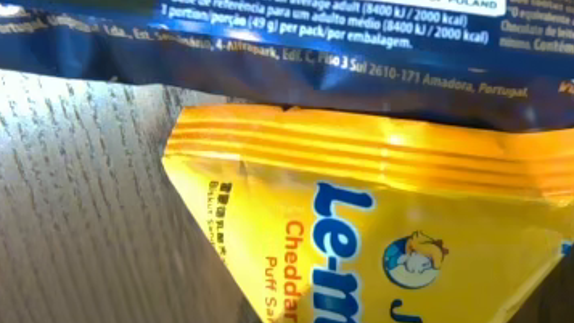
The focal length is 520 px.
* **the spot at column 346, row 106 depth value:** 7.1cm.
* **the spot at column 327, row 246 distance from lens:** 6.9cm.
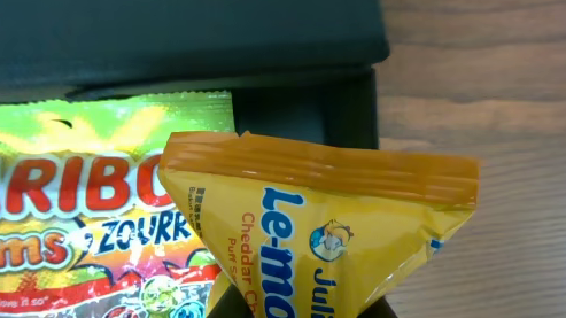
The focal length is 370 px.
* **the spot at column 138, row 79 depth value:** 8.8cm.
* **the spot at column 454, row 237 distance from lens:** 18.9cm.
